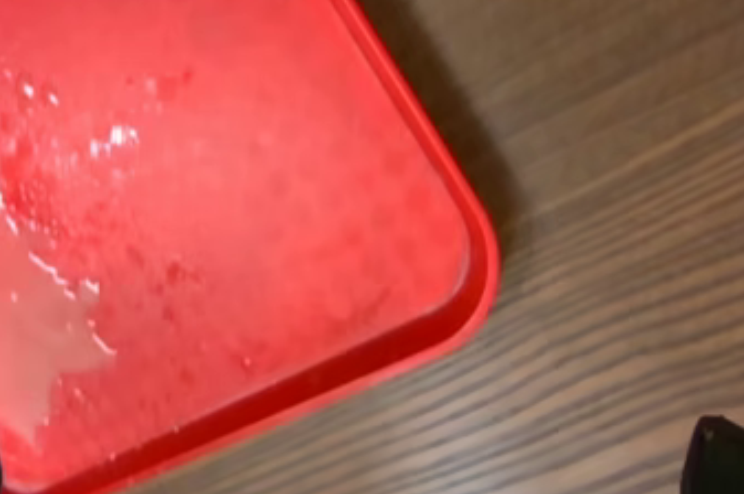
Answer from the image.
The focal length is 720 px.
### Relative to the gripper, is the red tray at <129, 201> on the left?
Yes

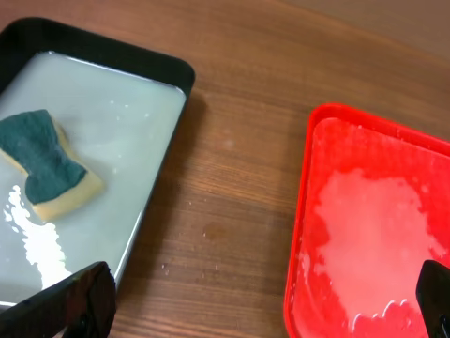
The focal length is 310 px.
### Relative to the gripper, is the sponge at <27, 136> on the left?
Yes

